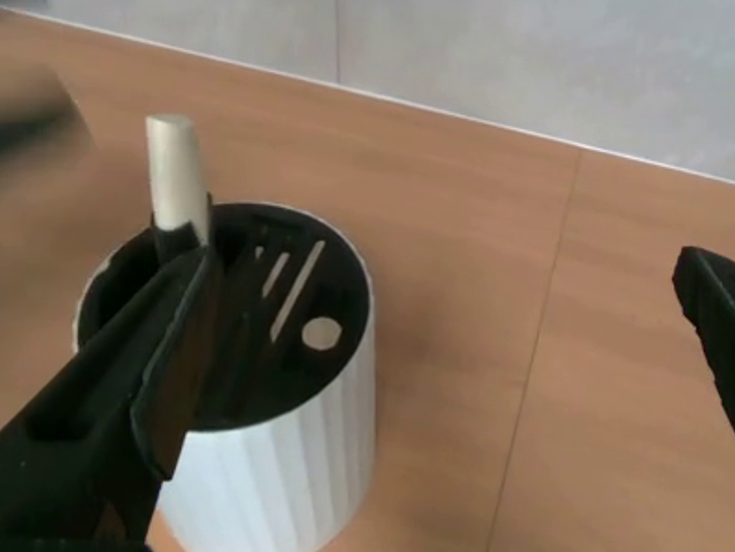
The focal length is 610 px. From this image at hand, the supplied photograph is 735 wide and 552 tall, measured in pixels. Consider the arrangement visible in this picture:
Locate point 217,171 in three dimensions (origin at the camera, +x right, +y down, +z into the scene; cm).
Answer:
(-17.0, -11.9, 69.8)

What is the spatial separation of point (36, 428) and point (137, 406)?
0.49 inches

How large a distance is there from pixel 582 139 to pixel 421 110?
0.660 feet

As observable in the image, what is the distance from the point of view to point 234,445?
27.4 centimetres

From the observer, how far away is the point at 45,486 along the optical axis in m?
0.072

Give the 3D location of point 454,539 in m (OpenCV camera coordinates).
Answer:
(0.062, 0.188, 0.422)

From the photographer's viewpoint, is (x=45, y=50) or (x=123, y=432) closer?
(x=123, y=432)

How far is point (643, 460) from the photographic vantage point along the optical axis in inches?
18.15

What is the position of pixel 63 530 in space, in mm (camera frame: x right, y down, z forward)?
(-35, 29, 71)

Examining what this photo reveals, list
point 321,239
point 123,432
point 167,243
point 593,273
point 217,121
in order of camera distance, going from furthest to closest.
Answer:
point 217,121
point 593,273
point 321,239
point 167,243
point 123,432

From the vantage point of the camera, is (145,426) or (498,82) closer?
(145,426)

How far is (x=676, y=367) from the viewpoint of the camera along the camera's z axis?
0.521m

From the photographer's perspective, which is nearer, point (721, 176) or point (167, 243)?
point (167, 243)

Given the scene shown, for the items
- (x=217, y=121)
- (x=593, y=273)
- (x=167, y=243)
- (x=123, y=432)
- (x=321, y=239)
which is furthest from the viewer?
(x=217, y=121)

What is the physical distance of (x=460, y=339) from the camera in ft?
1.772

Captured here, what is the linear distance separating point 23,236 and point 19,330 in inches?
5.08

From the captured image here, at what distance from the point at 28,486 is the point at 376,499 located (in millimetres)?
400

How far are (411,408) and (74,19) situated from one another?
75.0 centimetres

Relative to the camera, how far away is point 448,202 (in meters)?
0.665

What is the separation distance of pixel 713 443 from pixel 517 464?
167mm

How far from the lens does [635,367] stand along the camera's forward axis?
0.522 meters

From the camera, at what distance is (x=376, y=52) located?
2.380 feet

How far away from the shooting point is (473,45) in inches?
26.39
